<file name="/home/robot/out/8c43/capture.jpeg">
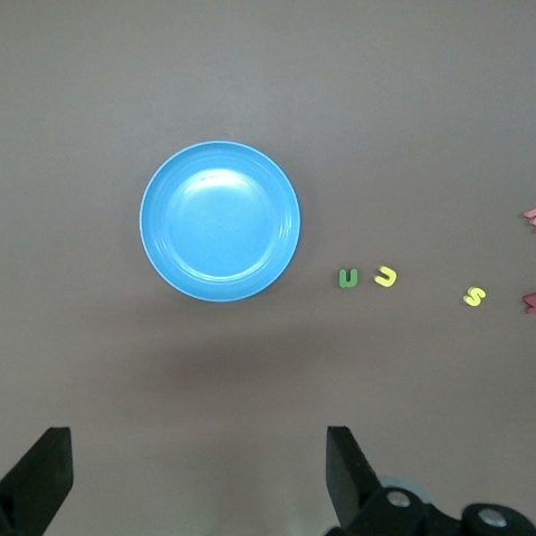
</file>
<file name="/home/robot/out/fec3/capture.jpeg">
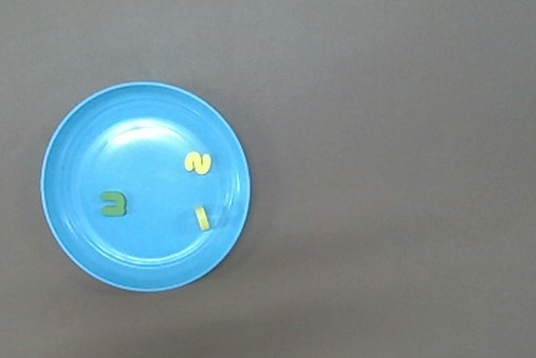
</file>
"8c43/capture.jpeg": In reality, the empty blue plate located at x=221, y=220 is 199 millimetres wide.
